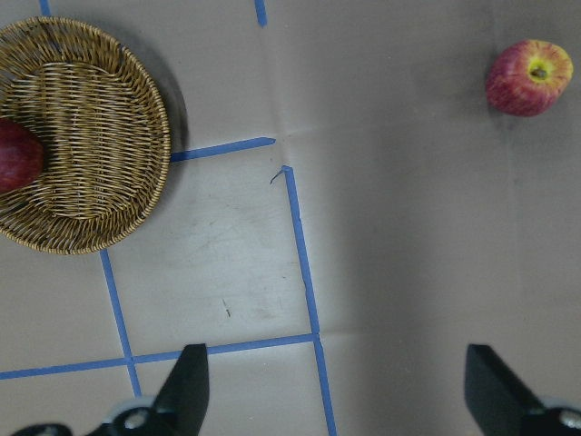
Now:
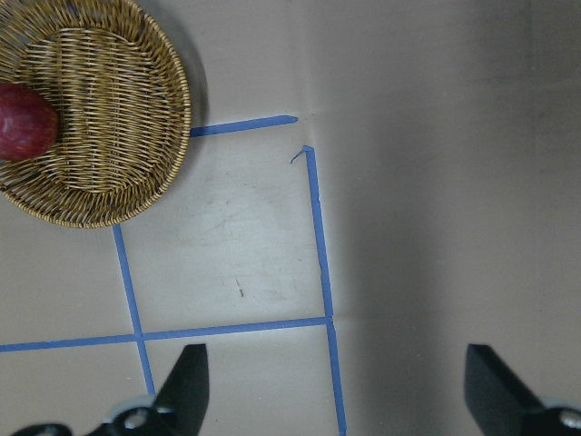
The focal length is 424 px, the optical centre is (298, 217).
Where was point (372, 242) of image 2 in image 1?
[354, 258]
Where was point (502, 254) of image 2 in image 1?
[483, 264]
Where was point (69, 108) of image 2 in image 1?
[54, 139]
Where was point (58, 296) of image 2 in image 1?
[48, 323]
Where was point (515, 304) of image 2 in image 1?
[499, 314]
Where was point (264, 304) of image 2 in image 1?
[251, 323]
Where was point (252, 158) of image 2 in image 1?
[233, 180]
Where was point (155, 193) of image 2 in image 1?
[138, 217]
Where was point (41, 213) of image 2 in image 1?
[28, 241]
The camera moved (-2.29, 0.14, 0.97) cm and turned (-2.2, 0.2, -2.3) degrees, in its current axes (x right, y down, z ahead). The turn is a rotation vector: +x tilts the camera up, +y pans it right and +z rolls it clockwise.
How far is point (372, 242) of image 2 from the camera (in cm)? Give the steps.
In image 1: (354, 258)
Lens distortion: small
With the camera's turn undone = (354, 258) rotated by (2.2, -0.2, 2.3) degrees = (351, 244)
Disparity in x = 351 - 372 = -21 px
Pixels from centre = 351 - 298 = 53 px
Depth = (focal length · move right - pixels from centre · move ahead) / disparity = (424 · (-2.29) - 53 · 0.97) / (-21) = (-970.96 - 51.41) / (-21) = -1022.37 / (-21) = 48.7 cm
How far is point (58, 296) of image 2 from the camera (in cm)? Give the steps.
In image 1: (48, 323)
Lens distortion: small
With the camera's turn undone = (48, 323) rotated by (2.2, -0.2, 2.3) degrees = (44, 296)
Disparity in x = 44 - 58 = -14 px
Pixels from centre = 44 - 298 = -254 px
Depth = (focal length · move right - pixels from centre · move ahead) / disparity = (424 · (-2.29) - (-254) · 0.97) / (-14) = (-970.96 - (-246.38)) / (-14) = -724.58 / (-14) = 51.8 cm
